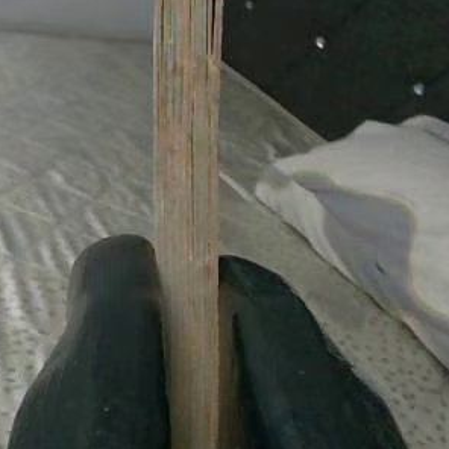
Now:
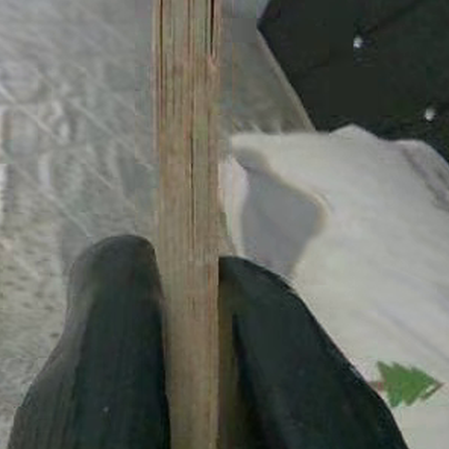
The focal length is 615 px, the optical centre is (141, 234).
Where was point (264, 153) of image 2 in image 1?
[322, 172]
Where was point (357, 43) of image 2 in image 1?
[319, 43]
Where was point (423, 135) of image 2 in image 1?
[422, 109]
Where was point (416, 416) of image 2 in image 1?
out of view
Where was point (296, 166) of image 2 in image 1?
[359, 175]
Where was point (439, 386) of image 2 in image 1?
out of view
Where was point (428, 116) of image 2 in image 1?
[418, 91]
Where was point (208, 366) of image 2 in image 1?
moved
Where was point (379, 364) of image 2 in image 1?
out of view
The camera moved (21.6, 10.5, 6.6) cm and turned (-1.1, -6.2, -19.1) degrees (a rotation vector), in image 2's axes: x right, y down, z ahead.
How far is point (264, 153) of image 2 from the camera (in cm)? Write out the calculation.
In image 1: (322, 172)
Lens distortion: small
Corrected for the turn = (322, 172) rotated by (1.1, 6.2, 19.1) degrees = (409, 234)
Parallax in x = 409 - 264 = 145 px
Pixels from centre = 409 - 141 = 268 px
Depth = (focal length × move right - pixels from centre × move ahead) / parallax = (615 × 21.6 - 268 × 6.6) / 145 = (13284 - 1768.8) / 145 = 11515.2 / 145 = 79.4 cm
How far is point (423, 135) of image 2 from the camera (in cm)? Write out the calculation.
In image 1: (422, 109)
Lens distortion: small
Corrected for the turn = (422, 109) rotated by (1.1, 6.2, 19.1) degrees = (537, 206)
Parallax in x = 537 - 423 = 114 px
Pixels from centre = 537 - 141 = 396 px
Depth = (focal length × move right - pixels from centre × move ahead) / parallax = (615 × 21.6 - 396 × 6.6) / 114 = (13284 - 2613.6) / 114 = 10670.4 / 114 = 93.6 cm
